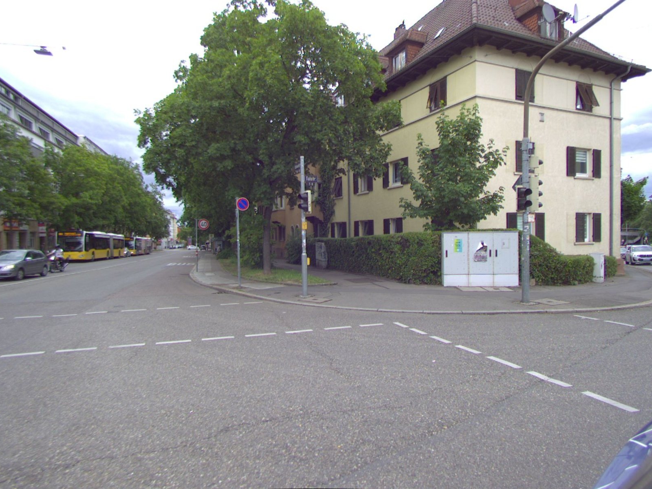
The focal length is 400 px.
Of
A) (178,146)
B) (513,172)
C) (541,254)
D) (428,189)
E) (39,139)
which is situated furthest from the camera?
(39,139)

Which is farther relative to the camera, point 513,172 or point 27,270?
point 27,270

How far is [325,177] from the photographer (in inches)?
1133

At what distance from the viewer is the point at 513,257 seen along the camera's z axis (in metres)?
12.8

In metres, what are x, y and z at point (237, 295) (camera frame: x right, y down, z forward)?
(-2.75, 1.53, 12.49)

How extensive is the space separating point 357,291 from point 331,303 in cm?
170

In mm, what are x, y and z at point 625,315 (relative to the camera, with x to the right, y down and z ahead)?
(6287, 1437, 8652)

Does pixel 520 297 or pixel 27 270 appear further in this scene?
pixel 27 270

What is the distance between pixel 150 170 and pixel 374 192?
12382mm

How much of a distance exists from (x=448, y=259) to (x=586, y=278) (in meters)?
4.96

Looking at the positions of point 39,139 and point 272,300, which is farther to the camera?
point 39,139

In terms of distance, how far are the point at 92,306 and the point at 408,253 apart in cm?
947

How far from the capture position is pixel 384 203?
22.2m

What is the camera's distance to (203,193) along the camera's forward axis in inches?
1217

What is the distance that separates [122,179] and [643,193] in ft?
216

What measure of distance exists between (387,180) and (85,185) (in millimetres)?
40577

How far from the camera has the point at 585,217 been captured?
1879cm

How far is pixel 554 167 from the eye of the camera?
58.7 ft

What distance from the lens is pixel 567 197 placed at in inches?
718

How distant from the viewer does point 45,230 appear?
2139 inches

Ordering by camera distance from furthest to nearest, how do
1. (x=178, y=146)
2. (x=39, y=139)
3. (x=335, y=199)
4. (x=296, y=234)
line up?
(x=39, y=139)
(x=296, y=234)
(x=335, y=199)
(x=178, y=146)

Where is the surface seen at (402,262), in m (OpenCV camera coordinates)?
(2.60, 0.59, 13.85)

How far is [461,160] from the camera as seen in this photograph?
13838 millimetres
